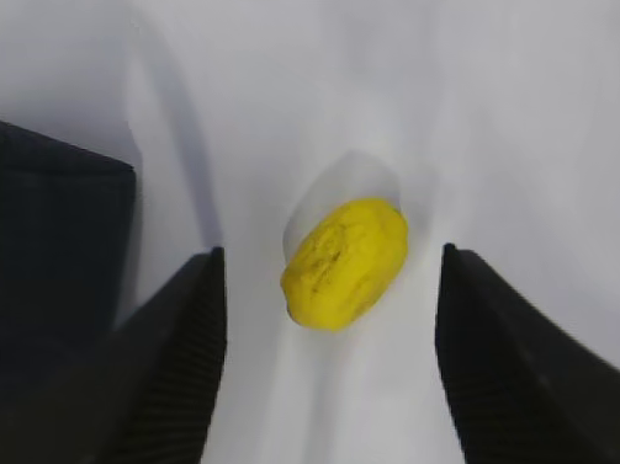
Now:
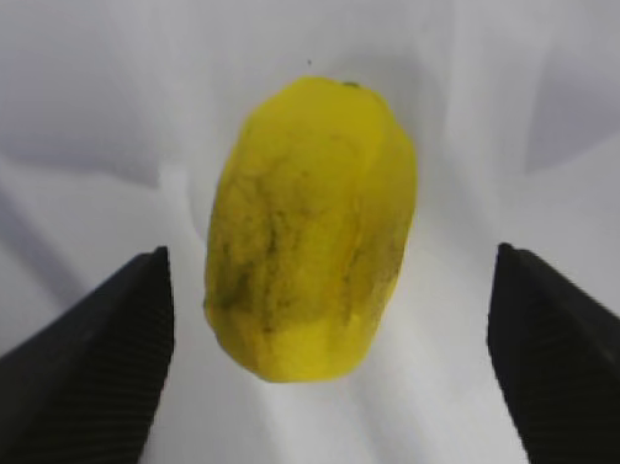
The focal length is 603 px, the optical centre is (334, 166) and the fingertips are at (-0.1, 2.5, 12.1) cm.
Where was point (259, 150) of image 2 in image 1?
[349, 217]
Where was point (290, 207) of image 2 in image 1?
[351, 245]
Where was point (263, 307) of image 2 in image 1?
[318, 279]
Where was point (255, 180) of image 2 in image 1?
[343, 226]
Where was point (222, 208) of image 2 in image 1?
[320, 232]
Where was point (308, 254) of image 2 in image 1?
[349, 266]
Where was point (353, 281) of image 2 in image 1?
[361, 288]
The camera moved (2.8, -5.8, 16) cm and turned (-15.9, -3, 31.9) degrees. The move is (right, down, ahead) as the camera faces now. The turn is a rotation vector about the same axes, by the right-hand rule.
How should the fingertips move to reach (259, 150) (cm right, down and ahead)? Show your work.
Match in image 1: (349, 217)
Lens distortion: small
With the camera's turn undone = (349, 217) rotated by (15.9, 3, -31.9) degrees = (359, 32)
Disparity in y = 32 − 150 = -118 px
Pixels from centre = 32 − 166 = -134 px
Depth = (focal length × move down − pixels from centre × move ahead) / disparity = (603 × (-5.8) − (-134) × 16) / (-118) = (-3497.4 − (-2144)) / (-118) = -1353.4 / (-118) = 11.5 cm
Right of the camera = (x − centre x) × depth / focal length = (259 − 334) × 11.5 / 603 = -1.4 cm
Down from the camera = (y − centre y) × depth / focal length = (150 − 166) × 11.5 / 603 = -0.3 cm
From the fingertips = (right, down, depth) − fingertips = (-1.4, -0.3, 11.5) − (-0.1, 2.5, 12.1) = (-1.3, -2.8, -0.6) cm
Is that point where the fingertips would close? no
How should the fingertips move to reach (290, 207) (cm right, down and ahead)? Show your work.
Match in image 1: (351, 245)
Lens distortion: small
With the camera's turn undone = (351, 245) rotated by (15.9, 3, -31.9) degrees = (375, 55)
Disparity in y = 55 − 207 = -152 px
Pixels from centre = 55 − 166 = -111 px
Depth = (focal length × move down − pixels from centre × move ahead) / disparity = (603 × (-5.8) − (-111) × 16) / (-152) = (-3497.4 − (-1776)) / (-152) = -1721.4 / (-152) = 11.3 cm
Right of the camera = (x − centre x) × depth / focal length = (290 − 334) × 11.3 / 603 = -0.8 cm
Down from the camera = (y − centre y) × depth / focal length = (207 − 166) × 11.3 / 603 = 0.8 cm
From the fingertips = (right, down, depth) − fingertips = (-0.8, 0.8, 11.3) − (-0.1, 2.5, 12.1) = (-0.7, -1.7, -0.8) cm
Is that point where the fingertips would close? no
